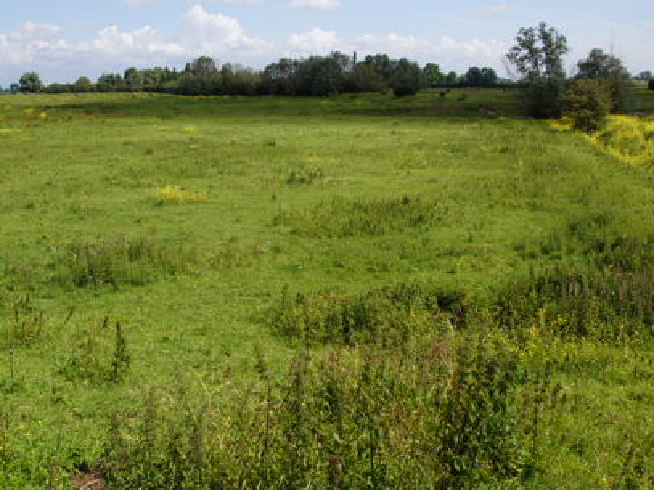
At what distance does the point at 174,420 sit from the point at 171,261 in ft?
22.9

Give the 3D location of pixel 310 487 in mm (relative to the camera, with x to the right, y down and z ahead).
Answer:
(-131, 1831, 4265)

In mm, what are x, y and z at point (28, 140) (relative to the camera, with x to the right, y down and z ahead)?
(-18757, -6555, 33371)

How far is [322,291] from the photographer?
417 inches

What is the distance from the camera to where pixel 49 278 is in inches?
424

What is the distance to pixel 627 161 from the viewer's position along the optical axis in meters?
26.7

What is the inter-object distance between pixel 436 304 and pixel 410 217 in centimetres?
631

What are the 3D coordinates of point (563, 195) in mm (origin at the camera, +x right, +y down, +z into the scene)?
(7501, -1606, 18780)

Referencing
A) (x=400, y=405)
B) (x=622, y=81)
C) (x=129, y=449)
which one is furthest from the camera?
(x=622, y=81)

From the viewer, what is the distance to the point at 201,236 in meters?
14.3

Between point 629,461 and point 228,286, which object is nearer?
point 629,461

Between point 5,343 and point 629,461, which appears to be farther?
point 5,343

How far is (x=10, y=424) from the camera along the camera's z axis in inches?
208

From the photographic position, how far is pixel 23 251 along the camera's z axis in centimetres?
1249

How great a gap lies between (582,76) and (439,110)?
573 inches

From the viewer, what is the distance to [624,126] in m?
39.1

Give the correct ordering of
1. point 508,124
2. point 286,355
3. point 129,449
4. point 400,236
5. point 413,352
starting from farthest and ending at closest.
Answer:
point 508,124 → point 400,236 → point 286,355 → point 413,352 → point 129,449

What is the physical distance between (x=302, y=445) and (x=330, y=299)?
5482 millimetres

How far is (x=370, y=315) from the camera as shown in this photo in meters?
9.21

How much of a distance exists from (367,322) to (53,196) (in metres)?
13.8

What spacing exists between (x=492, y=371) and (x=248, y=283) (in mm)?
6662

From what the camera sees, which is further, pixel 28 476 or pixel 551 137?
pixel 551 137

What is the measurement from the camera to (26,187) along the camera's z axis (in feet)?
65.1
